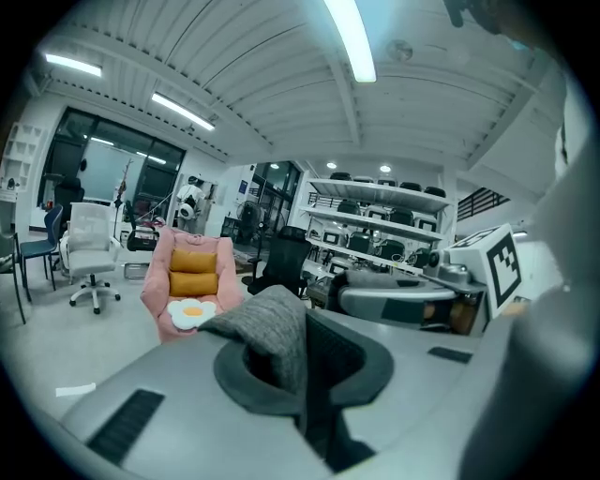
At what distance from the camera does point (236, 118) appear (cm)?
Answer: 201.5 cm
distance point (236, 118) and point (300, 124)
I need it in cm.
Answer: 118.4 cm
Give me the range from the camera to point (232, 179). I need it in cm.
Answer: 433.3 cm
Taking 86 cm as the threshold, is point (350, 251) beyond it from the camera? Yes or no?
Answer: yes
